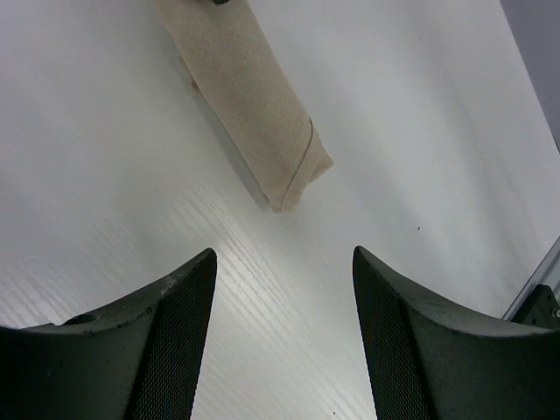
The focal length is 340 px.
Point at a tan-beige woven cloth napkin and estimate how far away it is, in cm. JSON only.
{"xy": [222, 45], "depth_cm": 20.2}
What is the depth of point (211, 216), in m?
0.232
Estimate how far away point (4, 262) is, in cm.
18.1
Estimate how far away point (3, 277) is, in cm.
18.1
